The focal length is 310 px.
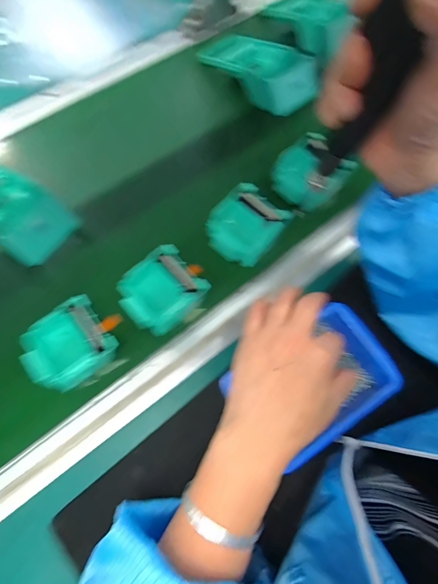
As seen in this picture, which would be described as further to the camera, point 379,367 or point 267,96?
point 267,96

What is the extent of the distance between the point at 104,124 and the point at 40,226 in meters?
0.311

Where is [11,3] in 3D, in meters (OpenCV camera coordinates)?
(-0.365, -0.506, 0.544)

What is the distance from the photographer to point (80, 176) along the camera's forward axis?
594 mm

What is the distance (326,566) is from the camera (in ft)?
0.649

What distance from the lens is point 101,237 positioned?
2.064ft

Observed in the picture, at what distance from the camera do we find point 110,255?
2.095ft

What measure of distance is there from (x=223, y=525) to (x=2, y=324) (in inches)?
20.06

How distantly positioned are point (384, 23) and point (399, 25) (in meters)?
0.012

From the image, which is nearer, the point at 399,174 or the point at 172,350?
the point at 399,174

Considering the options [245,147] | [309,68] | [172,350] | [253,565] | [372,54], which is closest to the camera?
[372,54]

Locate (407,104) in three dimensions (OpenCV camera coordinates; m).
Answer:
(0.112, -0.111, 0.186)

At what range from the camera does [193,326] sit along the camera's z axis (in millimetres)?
361

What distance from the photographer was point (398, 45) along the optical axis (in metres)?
0.165

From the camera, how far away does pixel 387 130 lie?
8.18 inches

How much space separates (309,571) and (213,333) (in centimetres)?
21.6

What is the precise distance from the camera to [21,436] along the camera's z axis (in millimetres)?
459

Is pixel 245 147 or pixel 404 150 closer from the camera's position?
pixel 404 150

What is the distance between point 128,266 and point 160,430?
412mm

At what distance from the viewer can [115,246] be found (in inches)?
25.07

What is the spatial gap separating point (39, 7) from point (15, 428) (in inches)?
28.69

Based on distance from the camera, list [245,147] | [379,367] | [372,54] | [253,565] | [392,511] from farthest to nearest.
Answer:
[245,147]
[379,367]
[253,565]
[392,511]
[372,54]

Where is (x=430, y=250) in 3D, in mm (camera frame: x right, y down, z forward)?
(160, -32, 235)
